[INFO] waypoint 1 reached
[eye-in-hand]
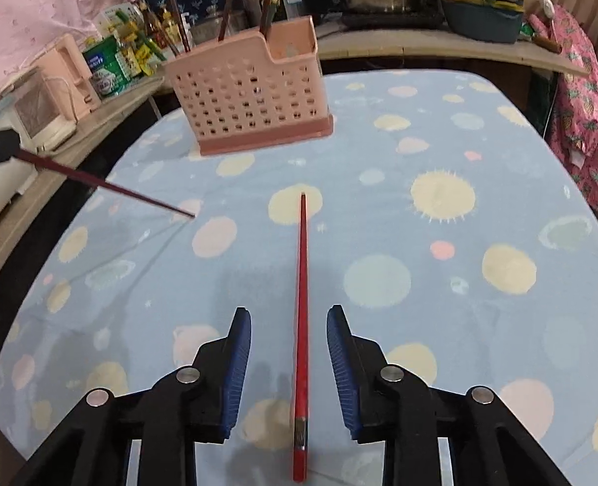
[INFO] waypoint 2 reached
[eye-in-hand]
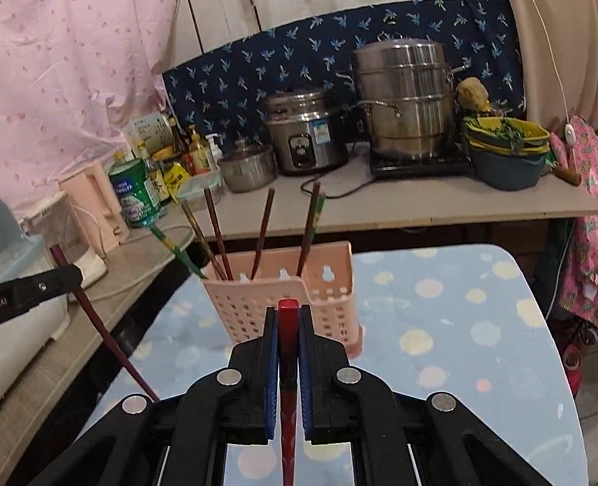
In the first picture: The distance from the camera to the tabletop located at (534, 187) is 234 mm.
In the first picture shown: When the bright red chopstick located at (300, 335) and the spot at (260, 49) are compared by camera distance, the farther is the spot at (260, 49).
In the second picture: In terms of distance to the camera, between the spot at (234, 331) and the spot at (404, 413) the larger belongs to the spot at (234, 331).
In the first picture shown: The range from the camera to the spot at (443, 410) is 67 mm.
